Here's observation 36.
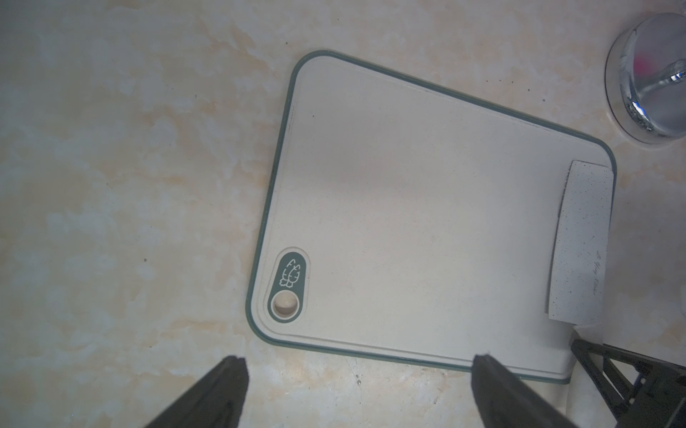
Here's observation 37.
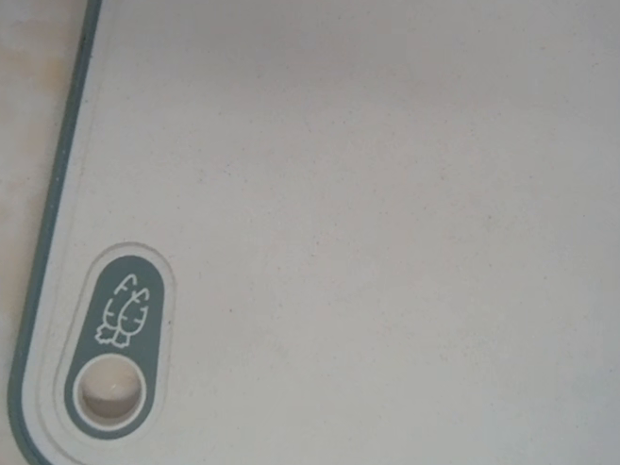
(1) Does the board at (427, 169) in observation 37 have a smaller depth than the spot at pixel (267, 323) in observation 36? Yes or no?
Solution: no
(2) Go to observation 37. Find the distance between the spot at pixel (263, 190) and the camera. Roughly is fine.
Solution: 26 centimeters
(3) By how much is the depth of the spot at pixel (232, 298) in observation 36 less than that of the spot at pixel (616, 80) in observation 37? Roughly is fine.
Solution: 6 centimeters
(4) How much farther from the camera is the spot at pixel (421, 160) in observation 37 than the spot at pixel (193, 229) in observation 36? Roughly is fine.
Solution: 4 centimeters
